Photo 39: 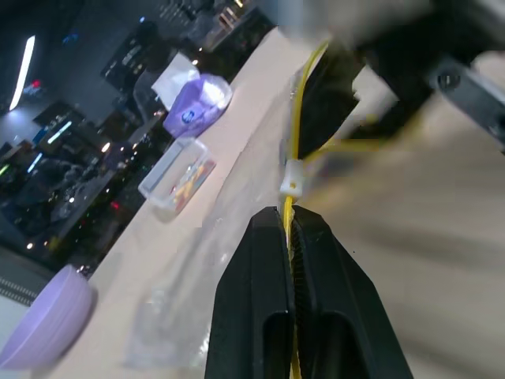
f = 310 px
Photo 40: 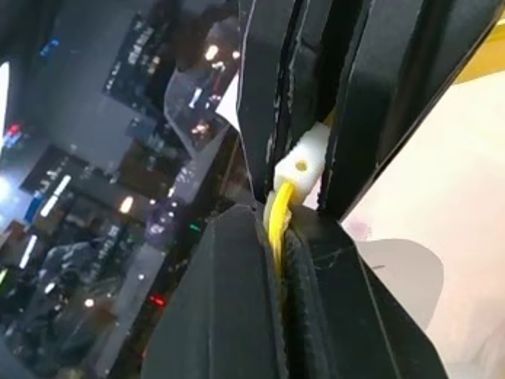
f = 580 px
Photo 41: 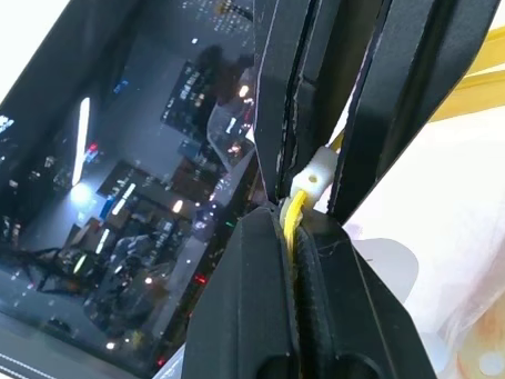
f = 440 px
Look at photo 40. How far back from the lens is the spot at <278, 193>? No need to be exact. 8 centimeters
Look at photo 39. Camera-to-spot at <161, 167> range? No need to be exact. 51 centimeters
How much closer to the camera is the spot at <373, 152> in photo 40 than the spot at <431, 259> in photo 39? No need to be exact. 5 centimeters
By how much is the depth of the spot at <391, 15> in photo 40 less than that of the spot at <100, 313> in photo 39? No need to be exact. 30 centimeters
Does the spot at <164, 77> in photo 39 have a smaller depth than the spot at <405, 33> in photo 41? no
